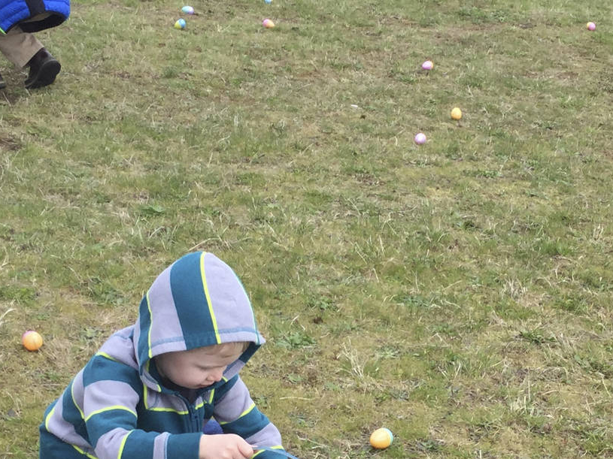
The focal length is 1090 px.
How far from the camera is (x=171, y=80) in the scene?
25.8 feet

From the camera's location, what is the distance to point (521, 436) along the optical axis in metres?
3.98

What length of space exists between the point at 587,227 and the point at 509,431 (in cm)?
211

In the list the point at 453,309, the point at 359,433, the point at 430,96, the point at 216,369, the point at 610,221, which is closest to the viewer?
the point at 216,369

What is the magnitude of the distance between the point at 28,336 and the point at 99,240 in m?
1.00

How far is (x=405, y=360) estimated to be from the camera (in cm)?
447

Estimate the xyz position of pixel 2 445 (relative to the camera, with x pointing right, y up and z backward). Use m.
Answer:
(-1.01, -0.73, -3.88)

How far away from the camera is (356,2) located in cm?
1056

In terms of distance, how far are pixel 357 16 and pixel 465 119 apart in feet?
9.41

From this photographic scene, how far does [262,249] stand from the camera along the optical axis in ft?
17.7

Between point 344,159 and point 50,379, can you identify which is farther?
point 344,159

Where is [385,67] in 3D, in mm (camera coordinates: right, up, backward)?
(622, 1259, -8566)

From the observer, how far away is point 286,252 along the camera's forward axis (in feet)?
17.7

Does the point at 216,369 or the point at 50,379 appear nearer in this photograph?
the point at 216,369

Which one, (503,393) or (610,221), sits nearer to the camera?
(503,393)

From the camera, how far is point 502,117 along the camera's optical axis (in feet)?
24.9

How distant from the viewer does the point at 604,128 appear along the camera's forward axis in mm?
7468

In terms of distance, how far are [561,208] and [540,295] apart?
3.74 ft

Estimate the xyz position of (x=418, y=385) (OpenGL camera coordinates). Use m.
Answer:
(0.44, -0.62, -4.30)

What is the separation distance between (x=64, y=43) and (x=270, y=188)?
2988 mm

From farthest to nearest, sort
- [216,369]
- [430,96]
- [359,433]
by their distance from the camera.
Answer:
[430,96]
[359,433]
[216,369]

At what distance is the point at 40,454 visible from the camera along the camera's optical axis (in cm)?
339

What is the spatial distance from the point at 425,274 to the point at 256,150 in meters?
1.82
